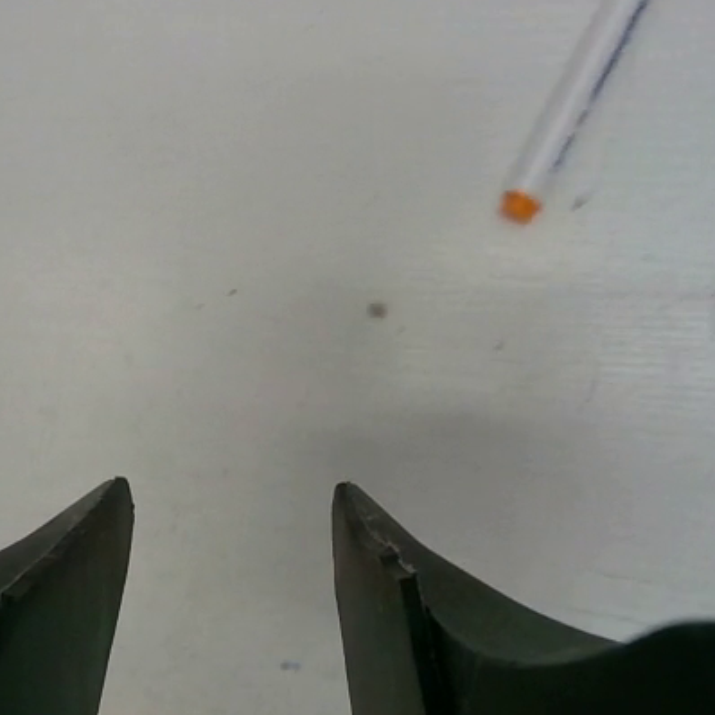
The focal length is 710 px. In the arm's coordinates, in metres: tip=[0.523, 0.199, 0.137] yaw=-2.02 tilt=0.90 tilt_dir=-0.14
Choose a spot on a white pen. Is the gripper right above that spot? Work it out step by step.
White pen: at (604, 42)
Going straight down, the gripper lands at: (355, 454)
Gap right in the picture ≈ 0.079 m
Gap up in the picture ≈ 0.133 m
Picture right, in the arm's axes = (cos(yaw), sin(yaw)) = (cos(-2.02), sin(-2.02)) = (-0.434, -0.901)
Picture up, in the arm's axes = (-sin(yaw), cos(yaw)) = (0.901, -0.434)
Move = gap right * picture right + gap up * picture up = 0.079 * (-0.434, -0.901) + 0.133 * (0.901, -0.434) = (0.086, -0.129) m
New position = tip + move = (0.523, 0.199) + (0.086, -0.129) = (0.609, 0.070) m
Distance to move = sqrt(0.086^2 + (-0.129)^2) = 0.155 m
Lined up (within 0.02 m)? 0.155 >= 0.02, so no
